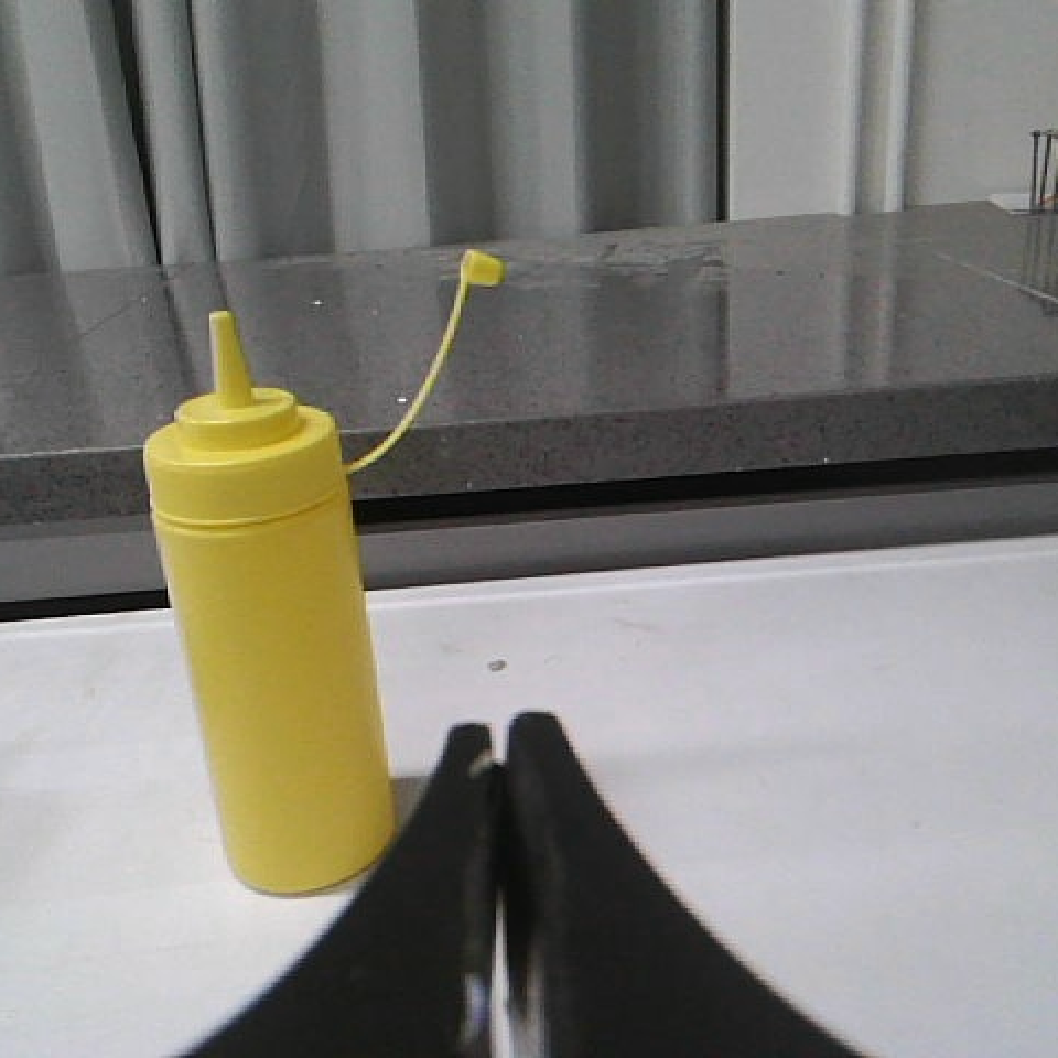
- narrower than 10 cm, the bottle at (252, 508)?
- Yes.
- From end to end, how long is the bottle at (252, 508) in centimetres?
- around 20.0 cm
